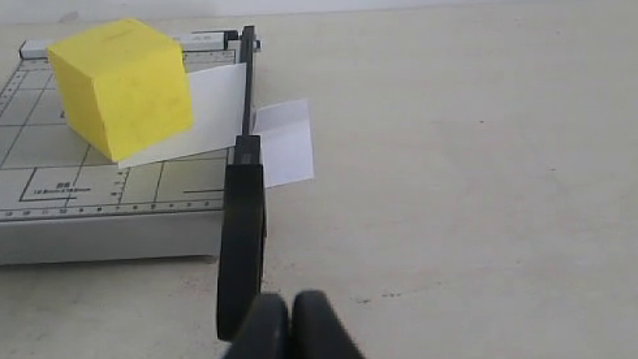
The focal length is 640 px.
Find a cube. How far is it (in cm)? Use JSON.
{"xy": [120, 70], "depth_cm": 37.5}
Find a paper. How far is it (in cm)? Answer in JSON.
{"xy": [219, 89], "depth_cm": 47.0}
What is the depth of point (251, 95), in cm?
46.2
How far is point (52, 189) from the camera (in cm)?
38.2
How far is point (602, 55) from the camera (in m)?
0.569
